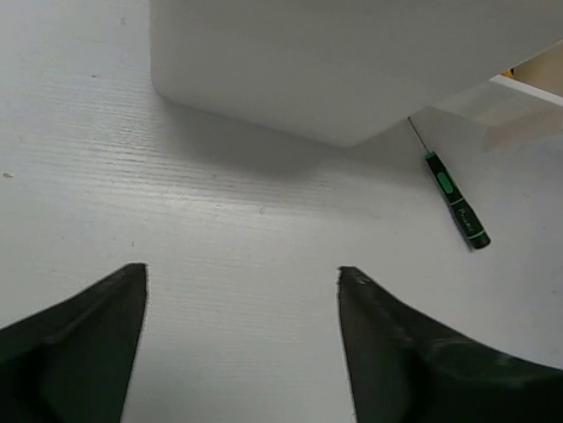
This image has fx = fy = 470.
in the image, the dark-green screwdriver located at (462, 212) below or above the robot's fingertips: above
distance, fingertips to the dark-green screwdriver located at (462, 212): 13.2 in
